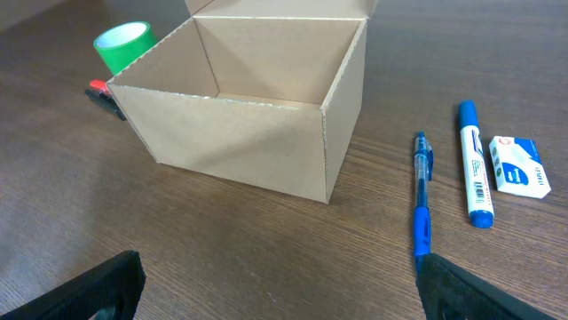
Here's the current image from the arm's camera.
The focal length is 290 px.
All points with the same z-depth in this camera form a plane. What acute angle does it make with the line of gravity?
48°
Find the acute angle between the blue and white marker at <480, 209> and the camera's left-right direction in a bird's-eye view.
73°
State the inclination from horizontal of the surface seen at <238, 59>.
87°
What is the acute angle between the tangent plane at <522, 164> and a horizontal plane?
1°
